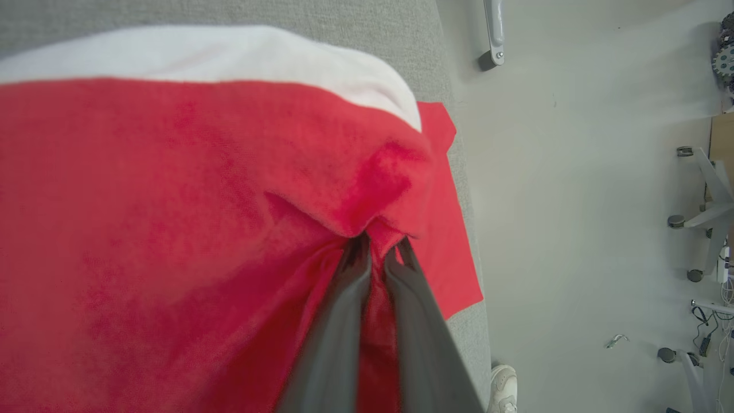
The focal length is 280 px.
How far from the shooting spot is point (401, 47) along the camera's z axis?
0.199 metres

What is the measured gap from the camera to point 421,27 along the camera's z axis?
21.3 centimetres

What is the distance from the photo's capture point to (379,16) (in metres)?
0.193

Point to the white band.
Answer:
[229, 54]

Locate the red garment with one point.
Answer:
[171,229]

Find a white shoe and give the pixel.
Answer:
(503, 386)
